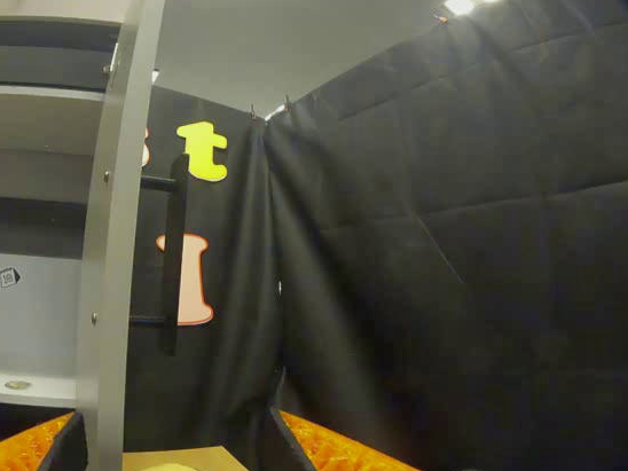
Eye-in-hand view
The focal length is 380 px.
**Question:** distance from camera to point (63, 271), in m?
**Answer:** Approximately 0.597 meters.

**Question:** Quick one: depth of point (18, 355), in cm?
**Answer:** Point (18, 355) sits about 49.8 centimeters away.

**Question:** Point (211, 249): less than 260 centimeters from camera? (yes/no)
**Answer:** yes

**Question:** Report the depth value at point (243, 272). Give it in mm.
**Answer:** 1161 millimeters, roughly.

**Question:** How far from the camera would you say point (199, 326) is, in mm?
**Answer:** About 1020 millimeters from the camera.

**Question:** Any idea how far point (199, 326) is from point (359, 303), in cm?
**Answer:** That's roughly 47.4 centimeters.

